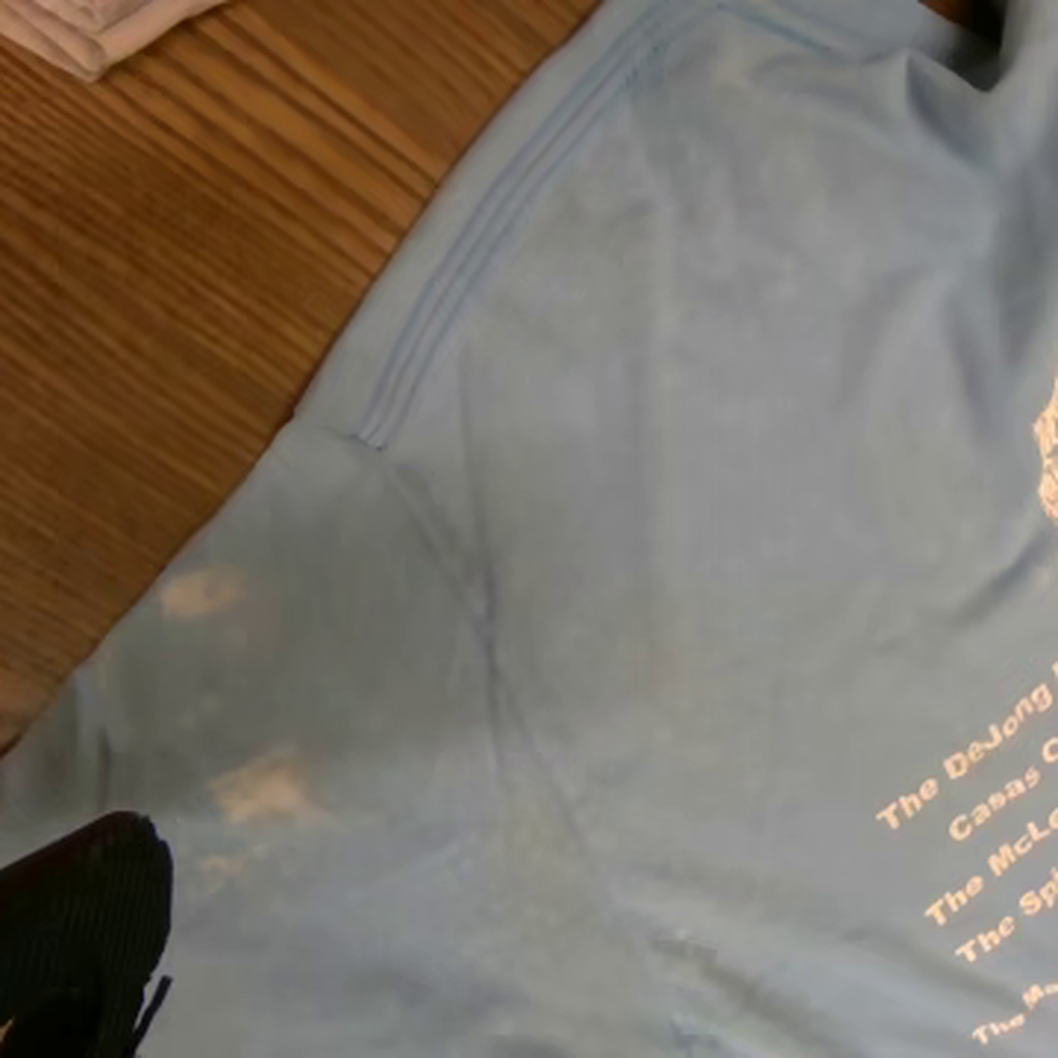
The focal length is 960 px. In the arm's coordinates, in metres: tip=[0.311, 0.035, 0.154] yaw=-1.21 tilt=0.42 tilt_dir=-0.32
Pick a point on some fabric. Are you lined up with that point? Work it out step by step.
Fabric: pixel (894, 509)
Spot straight below the gripper: (456, 583)
Offset right in the image ≈ 0.124 m
Offset up in the image ≈ 0.016 m
Image right, in the arm's axes = (cos(yaw), sin(yaw)) = (cos(-1.21), sin(-1.21)) = (0.353, -0.936)
Image up, in the arm's axes = (-sin(yaw), cos(yaw)) = (0.936, 0.353)
Move = offset right × image right + offset up × image up = 0.124 × (0.353, -0.936) + 0.016 × (0.936, 0.353) = (0.059, -0.110) m
New position = tip + move = (0.311, 0.035) + (0.059, -0.110) = (0.370, -0.075) m
Length of the move = √(0.059² + (-0.110)²) = 0.125 m
Lined up (within 0.02 m)? 0.125 ≥ 0.02, so no
